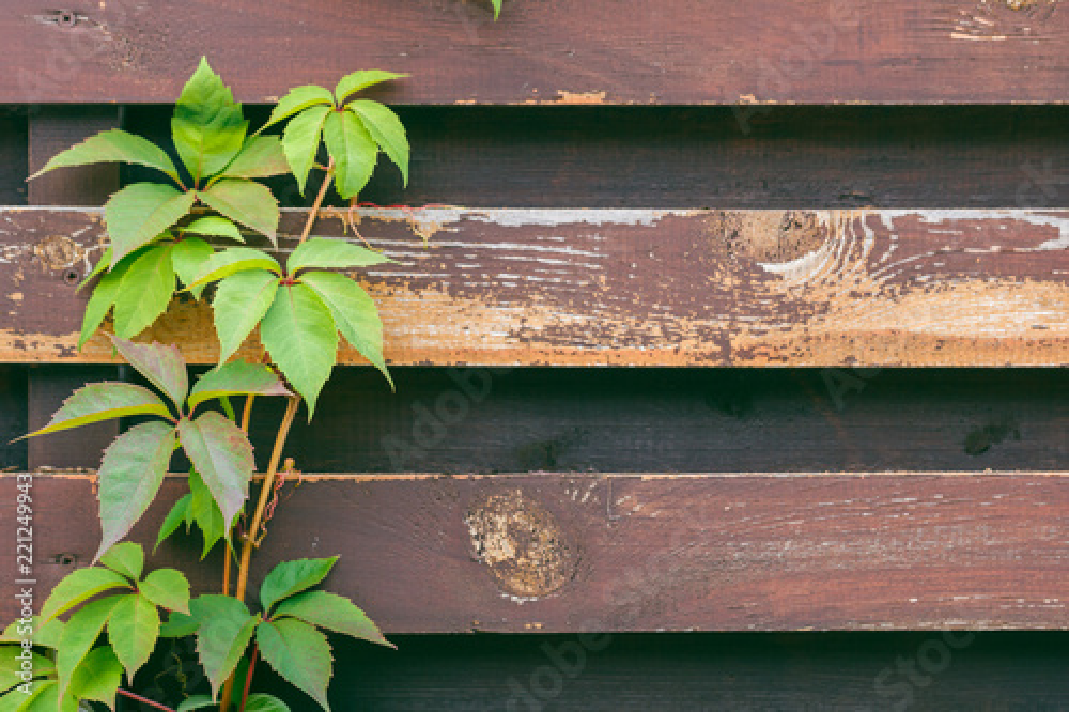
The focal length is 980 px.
1. Report the longest visible dimension of the green leaf at x=112, y=152.
1) 14.6 centimeters 2) 8.3 centimeters 3) 4.7 centimeters
2)
2. Width across the knot in wood at x=520, y=544, please.
1) 5.2 centimeters 2) 2.4 centimeters
1)
3. depth of the knot in wood at x=520, y=544
1) 60.6 centimeters 2) 120.9 centimeters 3) 85.6 centimeters
1)
